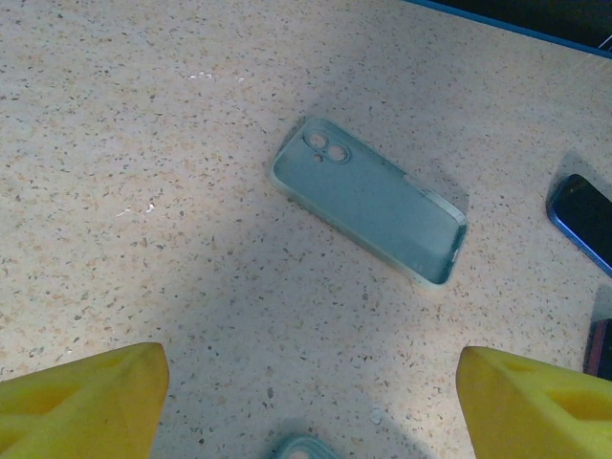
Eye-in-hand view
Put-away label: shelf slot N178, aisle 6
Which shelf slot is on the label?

The label gives shelf slot N178.

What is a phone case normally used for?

It is used to protect a phone from knocks and scratches.

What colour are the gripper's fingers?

Yellow.

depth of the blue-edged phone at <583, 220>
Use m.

0.328

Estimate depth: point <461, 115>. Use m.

0.360

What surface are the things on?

They are on a pale, speckled surface.

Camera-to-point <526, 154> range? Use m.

0.363

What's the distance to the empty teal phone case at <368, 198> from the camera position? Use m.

0.281

